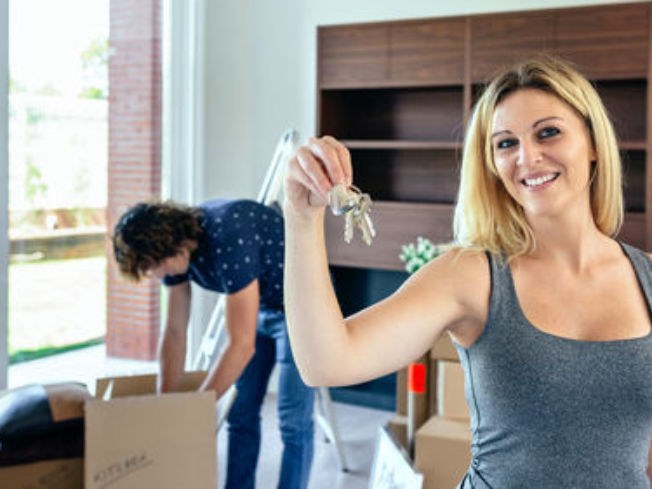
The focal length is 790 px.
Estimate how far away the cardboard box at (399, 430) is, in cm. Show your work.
Endpoints: (404, 416), (406, 451)
True size ≈ 11.4 cm
Size in pixels = √((406 - 404)² + (451 - 416)²) = 35 px
Distance = focal length · true size / size in pixels = 790 · 11.4 / 35 = 257.3 cm
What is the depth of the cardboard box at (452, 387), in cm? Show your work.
Endpoints: (451, 361), (453, 419)
True size ≈ 18.0 cm
Size in pixels = √((453 - 451)² + (419 - 361)²) = 58 px
Distance = focal length · true size / size in pixels = 790 · 18.0 / 58 = 245.2 cm
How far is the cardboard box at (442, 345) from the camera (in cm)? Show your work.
Endpoints: (429, 354), (458, 354)
True size ≈ 9.1 cm
Size in pixels = 458 - 429 = 29 px
Distance = focal length · true size / size in pixels = 790 · 9.1 / 29 = 247.9 cm
